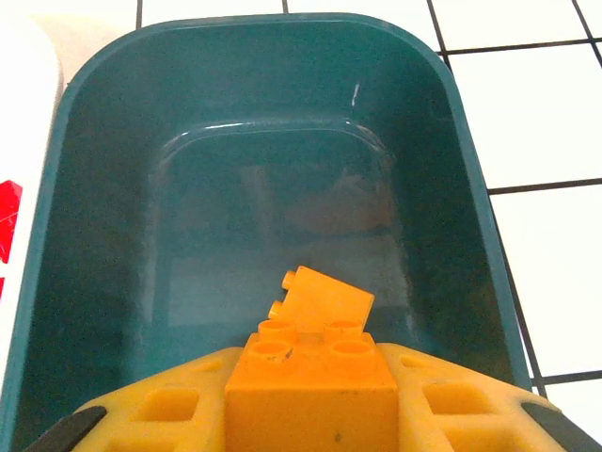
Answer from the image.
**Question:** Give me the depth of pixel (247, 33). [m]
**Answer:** 0.167 metres

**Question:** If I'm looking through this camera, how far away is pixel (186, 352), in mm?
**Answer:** 178 millimetres

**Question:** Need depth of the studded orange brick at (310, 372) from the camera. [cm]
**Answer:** 6.8 centimetres

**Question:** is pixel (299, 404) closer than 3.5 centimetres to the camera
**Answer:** no

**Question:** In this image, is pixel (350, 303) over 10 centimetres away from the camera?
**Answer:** yes

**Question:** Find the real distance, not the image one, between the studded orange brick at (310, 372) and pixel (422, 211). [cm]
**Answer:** 13.1 centimetres

